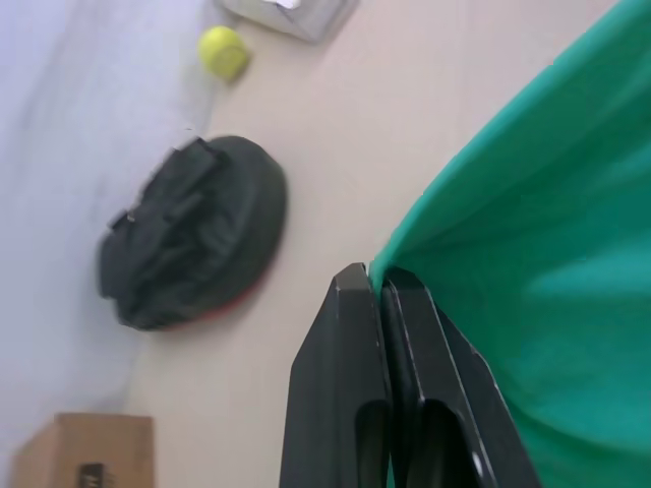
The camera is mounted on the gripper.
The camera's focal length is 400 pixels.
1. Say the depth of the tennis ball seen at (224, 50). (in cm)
Around 54.7cm.
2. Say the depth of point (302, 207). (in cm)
Around 39.1cm.
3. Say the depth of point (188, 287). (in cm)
Around 37.4cm.
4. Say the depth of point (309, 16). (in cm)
Around 44.1cm.
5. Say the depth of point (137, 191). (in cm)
Around 51.4cm.
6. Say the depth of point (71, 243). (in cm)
Around 46.0cm.
